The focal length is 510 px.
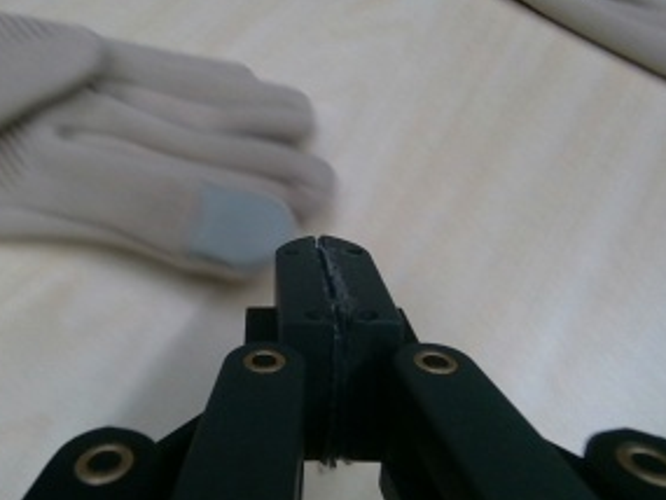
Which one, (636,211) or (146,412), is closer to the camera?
(146,412)

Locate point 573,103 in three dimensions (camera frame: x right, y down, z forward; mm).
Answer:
(86, -53, 193)

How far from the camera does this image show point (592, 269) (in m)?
0.163

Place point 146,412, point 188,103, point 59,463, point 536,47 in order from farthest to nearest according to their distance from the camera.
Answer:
point 536,47 > point 188,103 > point 146,412 > point 59,463

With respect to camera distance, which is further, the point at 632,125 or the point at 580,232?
the point at 632,125

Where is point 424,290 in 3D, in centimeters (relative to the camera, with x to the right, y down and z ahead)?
(2.6, 1.2, 15.2)

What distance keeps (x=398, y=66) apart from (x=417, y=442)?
0.157 metres

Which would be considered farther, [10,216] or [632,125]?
[632,125]

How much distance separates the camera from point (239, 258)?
0.431 ft

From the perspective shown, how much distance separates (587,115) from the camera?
0.192 metres

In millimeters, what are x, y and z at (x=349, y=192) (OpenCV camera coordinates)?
(5, -18, 164)

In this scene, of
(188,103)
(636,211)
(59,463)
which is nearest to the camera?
(59,463)

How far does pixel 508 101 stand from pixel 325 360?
14.7 centimetres

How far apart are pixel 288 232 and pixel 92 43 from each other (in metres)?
0.089

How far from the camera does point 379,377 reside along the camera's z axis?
79 millimetres

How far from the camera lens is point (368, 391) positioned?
80 millimetres

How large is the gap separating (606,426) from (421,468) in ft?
0.320

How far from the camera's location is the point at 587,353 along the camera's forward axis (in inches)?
5.92

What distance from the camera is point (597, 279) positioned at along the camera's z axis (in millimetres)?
161

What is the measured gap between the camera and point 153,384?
0.424 ft

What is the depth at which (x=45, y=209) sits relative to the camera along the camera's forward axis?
0.134 metres

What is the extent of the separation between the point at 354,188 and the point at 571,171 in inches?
2.92

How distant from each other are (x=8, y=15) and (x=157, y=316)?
0.127 m
